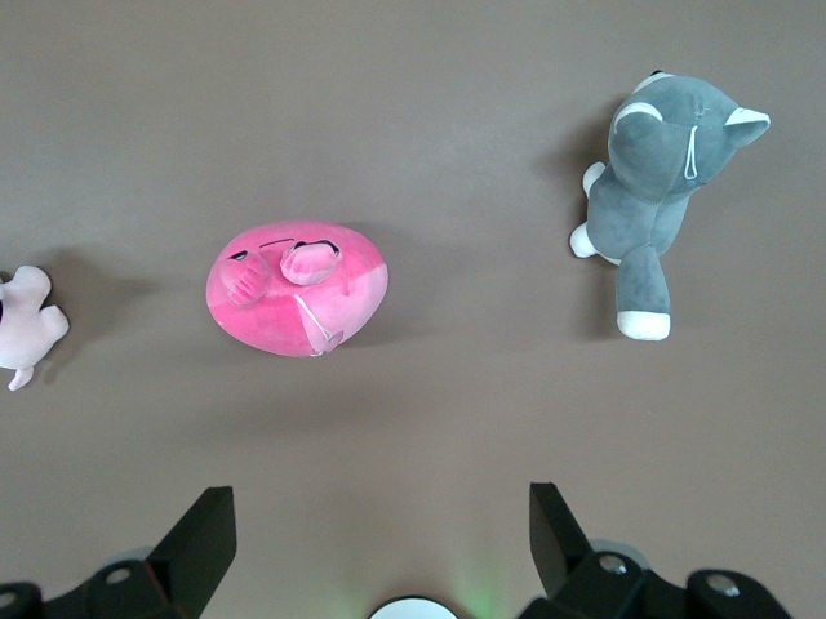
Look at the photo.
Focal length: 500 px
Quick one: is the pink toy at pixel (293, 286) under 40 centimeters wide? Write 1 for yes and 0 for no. 1
